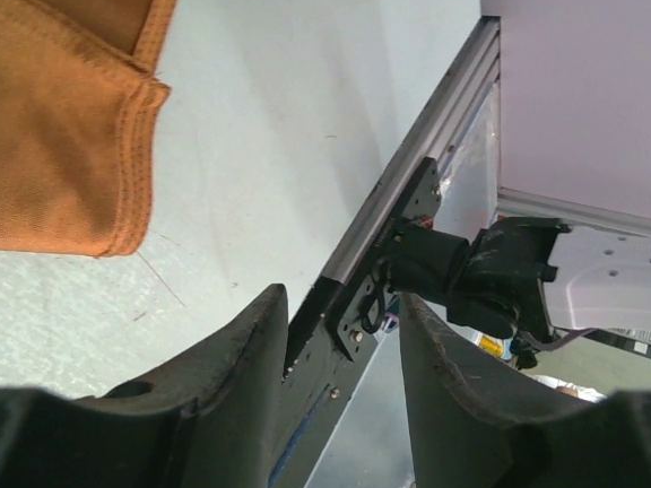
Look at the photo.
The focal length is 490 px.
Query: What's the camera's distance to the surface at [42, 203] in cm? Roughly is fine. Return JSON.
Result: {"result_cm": 17}
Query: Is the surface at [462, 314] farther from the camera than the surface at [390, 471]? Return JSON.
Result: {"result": false}
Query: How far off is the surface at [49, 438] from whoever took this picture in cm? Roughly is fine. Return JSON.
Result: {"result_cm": 4}
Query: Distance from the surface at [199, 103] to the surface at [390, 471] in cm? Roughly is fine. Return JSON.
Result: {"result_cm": 57}
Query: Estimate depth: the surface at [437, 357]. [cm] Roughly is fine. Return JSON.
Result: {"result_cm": 9}
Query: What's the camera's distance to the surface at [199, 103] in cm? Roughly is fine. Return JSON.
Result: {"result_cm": 23}
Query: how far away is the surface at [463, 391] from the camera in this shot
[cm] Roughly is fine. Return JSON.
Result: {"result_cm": 7}
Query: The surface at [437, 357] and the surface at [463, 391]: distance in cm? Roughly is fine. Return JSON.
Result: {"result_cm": 2}
